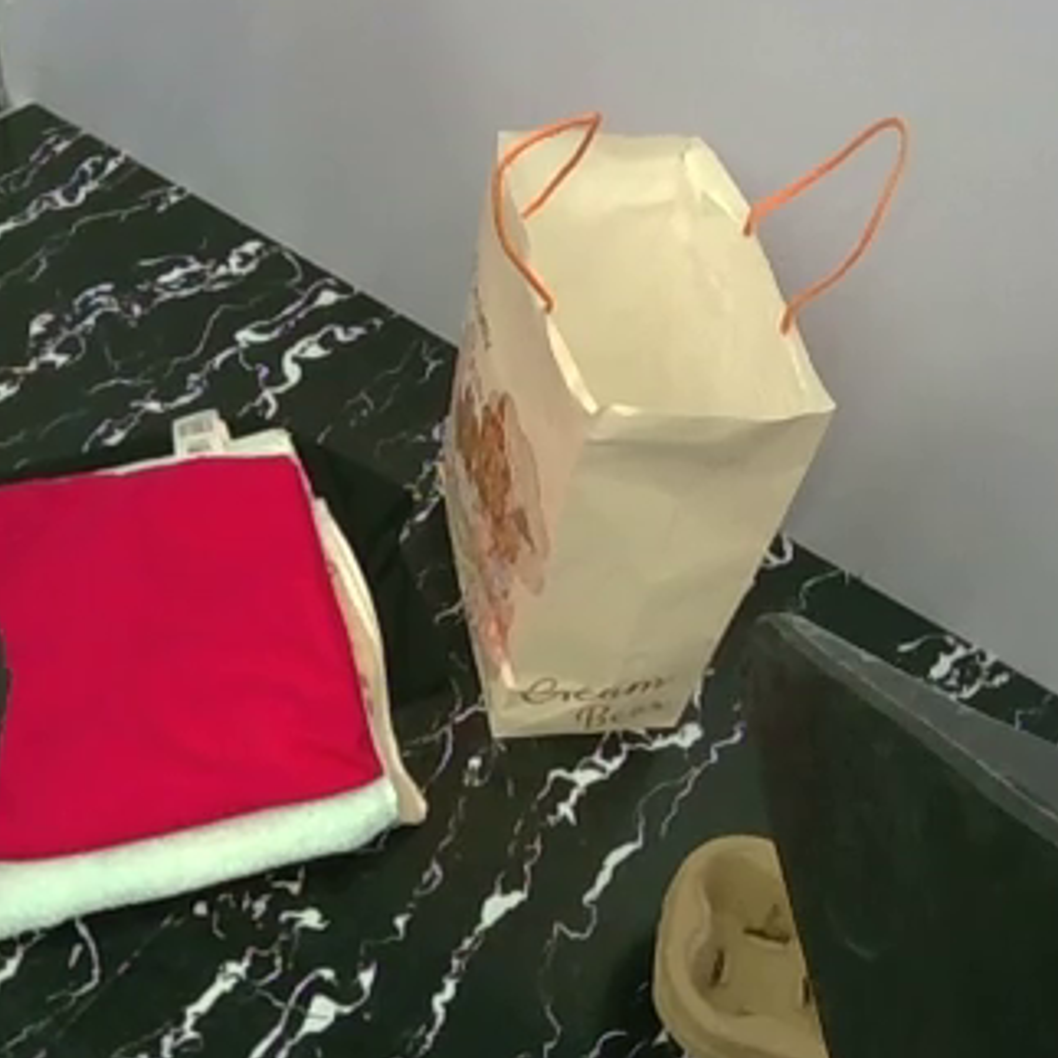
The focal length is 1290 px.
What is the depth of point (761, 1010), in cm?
61.5
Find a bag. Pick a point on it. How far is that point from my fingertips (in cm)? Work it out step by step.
Where the fingertips would meet: pixel (371, 640), depth ≈ 14.9 cm
Bag: pixel (640, 424), depth ≈ 54.9 cm
Forward = object depth − fingertip depth = 54.9 − 14.9 = 40.0 cm
Right of the fingertips ≈ 11.0 cm
Down from the fingertips ≈ -4.0 cm
Distance = √(forward² + right² + down²) = √(40.0² + 11.0² + (-4.0)²) = 41.7 cm
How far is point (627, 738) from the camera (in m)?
0.751
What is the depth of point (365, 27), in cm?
84.4
